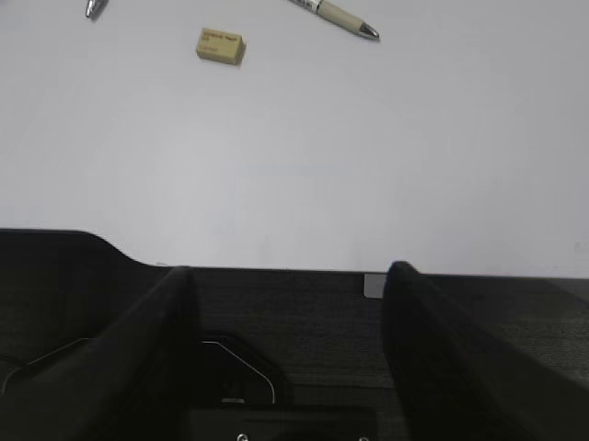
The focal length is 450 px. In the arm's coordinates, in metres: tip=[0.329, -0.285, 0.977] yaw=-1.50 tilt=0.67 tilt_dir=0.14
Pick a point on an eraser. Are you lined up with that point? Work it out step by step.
Eraser: pixel (219, 46)
Going straight down, the gripper lands at: (308, 313)
Offset right in the image ≈ -0.061 m
Offset up in the image ≈ 0.199 m
Image right, in the arm's axes = (cos(yaw), sin(yaw)) = (cos(-1.50), sin(-1.50)) = (0.071, -0.997)
Image up, in the arm's axes = (-sin(yaw), cos(yaw)) = (0.997, 0.071)
Move = offset right × image right + offset up × image up = -0.061 × (0.071, -0.997) + 0.199 × (0.997, 0.071) = (0.194, 0.075) m
New position = tip + move = (0.329, -0.285) + (0.194, 0.075) = (0.523, -0.210) m
Length of the move = √(0.194² + 0.075²) = 0.208 m
Lined up (within 0.02 m)? 0.208 ≥ 0.02, so no
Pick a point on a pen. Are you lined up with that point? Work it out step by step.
Pen: pixel (361, 29)
Going straight down, the gripper lands at: (308, 313)
Offset right in the image ≈ 0.049 m
Offset up in the image ≈ 0.213 m
Image right, in the arm's axes = (cos(yaw), sin(yaw)) = (cos(-1.50), sin(-1.50)) = (0.071, -0.997)
Image up, in the arm's axes = (-sin(yaw), cos(yaw)) = (0.997, 0.071)
Move = offset right × image right + offset up × image up = 0.049 × (0.071, -0.997) + 0.213 × (0.997, 0.071) = (0.216, -0.034) m
New position = tip + move = (0.329, -0.285) + (0.216, -0.034) = (0.545, -0.319) m
Length of the move = √(0.216² + (-0.034)²) = 0.219 m
Lined up (within 0.02 m)? 0.219 ≥ 0.02, so no
